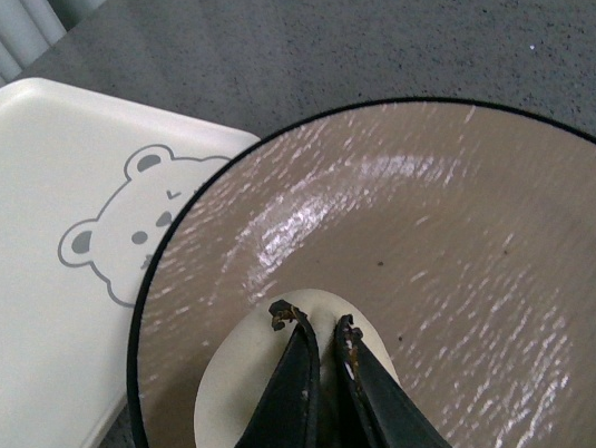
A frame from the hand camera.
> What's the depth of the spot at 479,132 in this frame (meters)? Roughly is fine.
The spot at 479,132 sits about 0.21 m away.
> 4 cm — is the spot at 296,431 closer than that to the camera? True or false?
false
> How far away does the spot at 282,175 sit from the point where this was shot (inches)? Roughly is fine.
Estimated at 8 in.
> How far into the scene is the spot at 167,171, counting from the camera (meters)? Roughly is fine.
The camera is 0.29 m from the spot at 167,171.
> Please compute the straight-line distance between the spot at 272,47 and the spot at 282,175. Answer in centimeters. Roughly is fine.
I get 19 cm.
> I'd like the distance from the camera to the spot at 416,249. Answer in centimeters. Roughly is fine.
20 cm, roughly.
